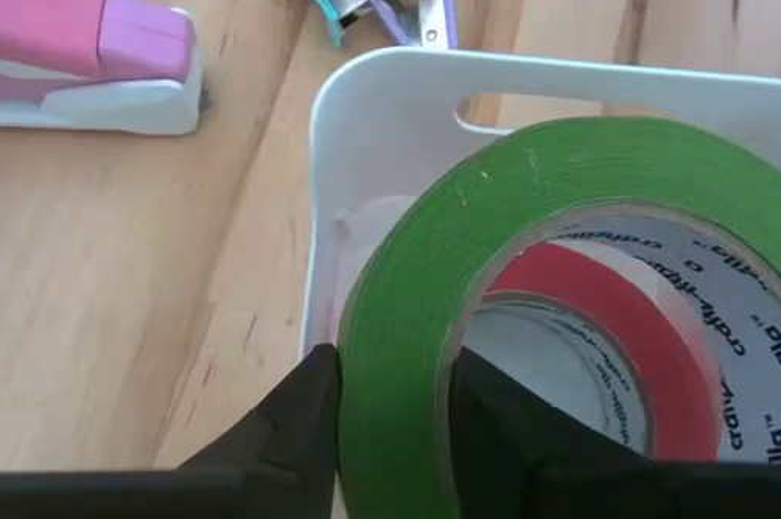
After the red roll at (626,333) and the green roll at (395,336) trade places, the green roll at (395,336) ends up on which side of where it started in the image, left or right?

right

Fill the blank with right or left so the sentence is incorrect for the camera view: 'The gripper is not to the ___ of the red roll at (626,333).'

left

Suppose a depth sensor's output is colored so far things are bright and near things are dark. Which of the red roll at (626,333) or the green roll at (395,336) shows up brighter?

the red roll

Pulled directly away from the camera, would the green roll at (395,336) lead the way ahead of the red roll at (626,333)?

no

